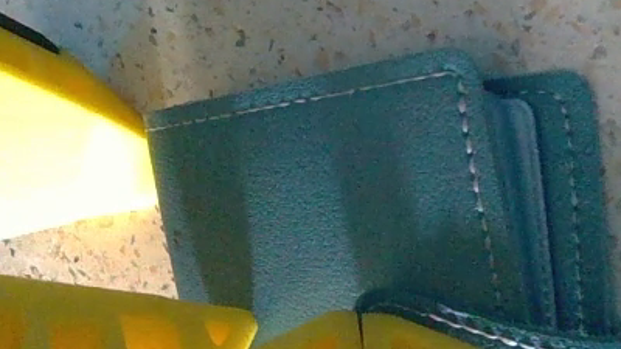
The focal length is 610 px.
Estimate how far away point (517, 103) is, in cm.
9.1
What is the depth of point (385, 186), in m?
0.094
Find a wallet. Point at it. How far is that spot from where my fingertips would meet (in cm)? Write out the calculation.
Where the fingertips would meet: pixel (365, 345), depth ≈ 9.3 cm
Wallet: pixel (418, 190), depth ≈ 9.2 cm
Forward = object depth − fingertip depth = 9.2 − 9.3 = -0.1 cm
Right of the fingertips ≈ 0.8 cm
Down from the fingertips ≈ -2.4 cm
Distance = √(forward² + right² + down²) = √((-0.1)² + 0.8² + (-2.4)²) = 2.5 cm
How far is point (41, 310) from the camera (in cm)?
7.4
